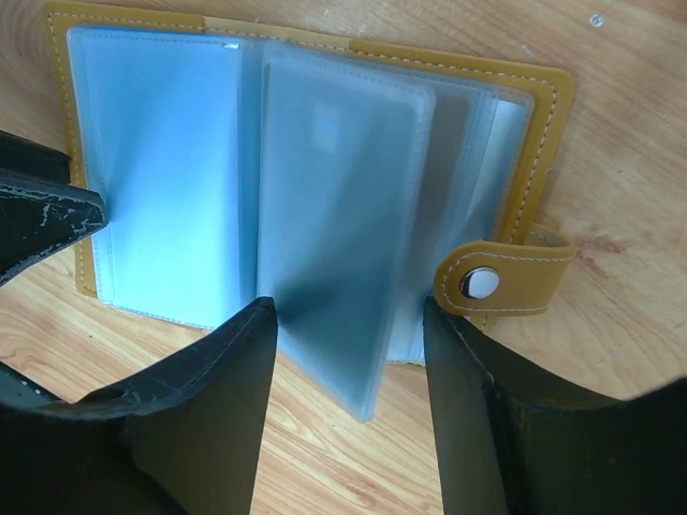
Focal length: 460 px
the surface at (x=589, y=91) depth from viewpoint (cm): 12
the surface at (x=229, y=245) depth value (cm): 15
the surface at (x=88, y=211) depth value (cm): 15
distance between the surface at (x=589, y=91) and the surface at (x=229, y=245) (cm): 11
